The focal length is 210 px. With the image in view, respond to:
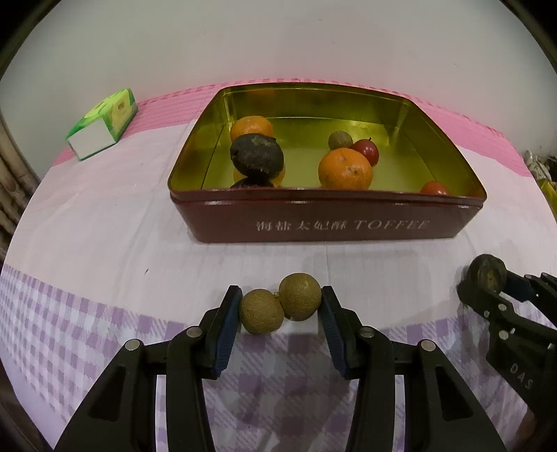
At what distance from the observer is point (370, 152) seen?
0.554 feet

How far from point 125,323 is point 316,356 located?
0.131 m

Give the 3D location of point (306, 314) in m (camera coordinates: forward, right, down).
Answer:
(0.106, 0.014, 0.042)

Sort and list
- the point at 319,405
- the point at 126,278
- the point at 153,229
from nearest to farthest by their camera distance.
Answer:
the point at 319,405
the point at 126,278
the point at 153,229

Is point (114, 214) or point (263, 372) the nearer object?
point (263, 372)

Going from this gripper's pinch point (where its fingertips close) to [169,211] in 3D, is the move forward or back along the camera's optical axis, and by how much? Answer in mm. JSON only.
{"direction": "forward", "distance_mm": 34}

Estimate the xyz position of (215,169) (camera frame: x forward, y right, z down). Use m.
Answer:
(0.190, -0.061, -0.062)

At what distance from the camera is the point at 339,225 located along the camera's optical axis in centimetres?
13.0

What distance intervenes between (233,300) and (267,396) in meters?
0.060

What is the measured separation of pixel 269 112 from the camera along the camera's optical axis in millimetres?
232

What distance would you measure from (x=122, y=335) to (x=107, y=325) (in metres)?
0.018

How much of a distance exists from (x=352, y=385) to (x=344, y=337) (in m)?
0.054

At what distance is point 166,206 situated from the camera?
6.65 inches

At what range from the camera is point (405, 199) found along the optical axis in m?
0.108

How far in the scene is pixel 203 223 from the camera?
0.420 feet

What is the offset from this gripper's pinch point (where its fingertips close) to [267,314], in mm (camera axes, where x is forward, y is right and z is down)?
(-29, -6, 5)

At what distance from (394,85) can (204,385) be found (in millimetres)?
517

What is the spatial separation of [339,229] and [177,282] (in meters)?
0.114

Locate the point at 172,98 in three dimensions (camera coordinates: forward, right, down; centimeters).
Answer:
(31.5, -20.8, -26.5)

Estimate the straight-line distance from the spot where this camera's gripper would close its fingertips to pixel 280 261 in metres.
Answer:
0.020

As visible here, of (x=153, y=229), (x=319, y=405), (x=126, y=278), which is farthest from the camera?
(x=153, y=229)

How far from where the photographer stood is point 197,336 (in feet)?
0.239

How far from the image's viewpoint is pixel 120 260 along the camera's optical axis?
0.141m

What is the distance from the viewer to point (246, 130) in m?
0.176

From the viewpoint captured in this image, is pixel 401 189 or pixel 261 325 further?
pixel 401 189

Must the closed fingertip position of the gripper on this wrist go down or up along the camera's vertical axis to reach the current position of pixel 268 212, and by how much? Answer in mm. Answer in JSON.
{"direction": "up", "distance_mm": 47}
